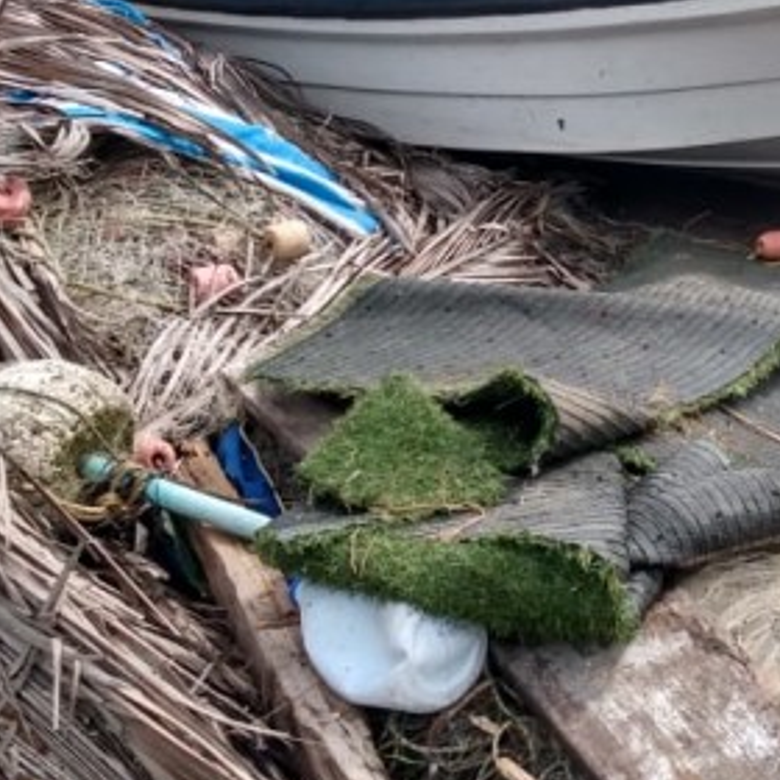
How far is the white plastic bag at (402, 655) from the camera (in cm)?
260.0
